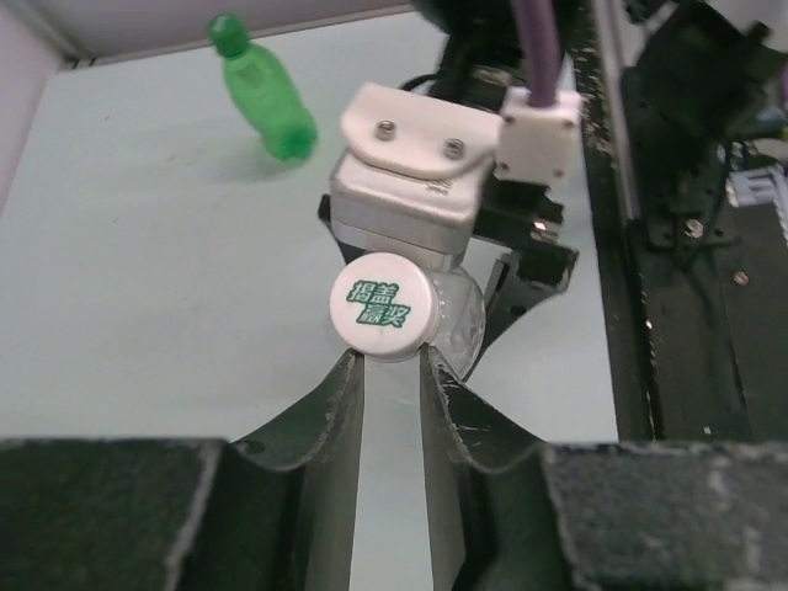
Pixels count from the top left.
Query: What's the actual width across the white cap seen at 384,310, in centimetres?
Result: 3.1 centimetres, roughly.
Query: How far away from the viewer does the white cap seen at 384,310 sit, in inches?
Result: Roughly 5.3 inches from the viewpoint.
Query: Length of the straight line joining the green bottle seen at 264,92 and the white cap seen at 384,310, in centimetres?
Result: They're about 39.2 centimetres apart.
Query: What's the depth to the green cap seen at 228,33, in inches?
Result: Estimated at 15.5 inches.
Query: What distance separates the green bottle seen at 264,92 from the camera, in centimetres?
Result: 45.0 centimetres or so.
